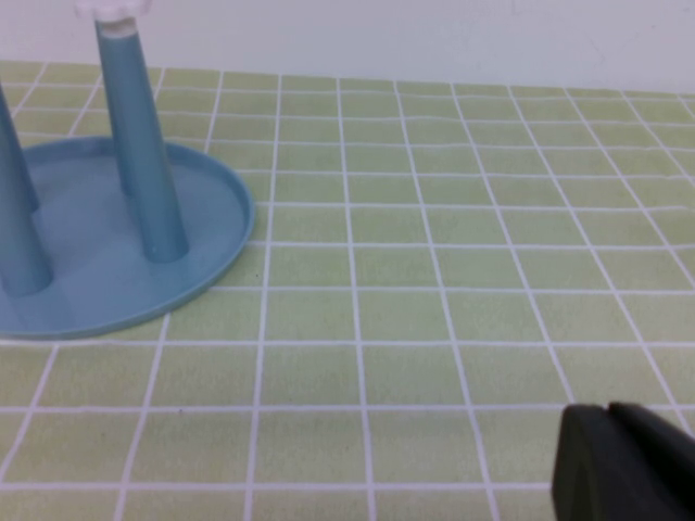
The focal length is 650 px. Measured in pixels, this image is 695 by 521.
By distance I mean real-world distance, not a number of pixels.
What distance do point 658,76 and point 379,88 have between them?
0.255m

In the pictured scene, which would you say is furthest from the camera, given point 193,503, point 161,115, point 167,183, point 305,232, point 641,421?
point 161,115

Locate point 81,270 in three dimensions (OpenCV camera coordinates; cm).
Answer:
(-14.4, 0.1, 37.0)

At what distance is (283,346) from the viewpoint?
338 millimetres

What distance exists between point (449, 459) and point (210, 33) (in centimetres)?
42.6

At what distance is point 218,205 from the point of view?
425 millimetres

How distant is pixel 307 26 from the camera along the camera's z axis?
0.561 meters

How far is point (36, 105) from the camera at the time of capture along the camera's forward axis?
1.700ft

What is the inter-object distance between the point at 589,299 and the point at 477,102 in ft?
0.813

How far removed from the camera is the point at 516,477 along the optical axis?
0.291 m

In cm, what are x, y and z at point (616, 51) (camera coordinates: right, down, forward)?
(24.4, -19.2, 58.4)

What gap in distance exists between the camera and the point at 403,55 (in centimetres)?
58.0

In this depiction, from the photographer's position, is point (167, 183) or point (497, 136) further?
point (497, 136)

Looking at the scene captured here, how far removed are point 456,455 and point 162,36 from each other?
1.446ft

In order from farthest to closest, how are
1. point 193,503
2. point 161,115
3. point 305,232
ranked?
point 161,115, point 305,232, point 193,503

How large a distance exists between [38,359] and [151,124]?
0.128 metres

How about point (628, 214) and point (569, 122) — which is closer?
point (628, 214)

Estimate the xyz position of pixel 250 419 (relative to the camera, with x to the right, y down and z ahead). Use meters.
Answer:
(-0.041, 0.069, 0.303)

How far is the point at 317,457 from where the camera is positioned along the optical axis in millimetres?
290

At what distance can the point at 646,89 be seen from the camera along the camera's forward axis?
60.6 centimetres

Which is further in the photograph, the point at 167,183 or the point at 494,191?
the point at 494,191

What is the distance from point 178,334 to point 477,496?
0.166 meters

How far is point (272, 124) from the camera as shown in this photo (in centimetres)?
51.9
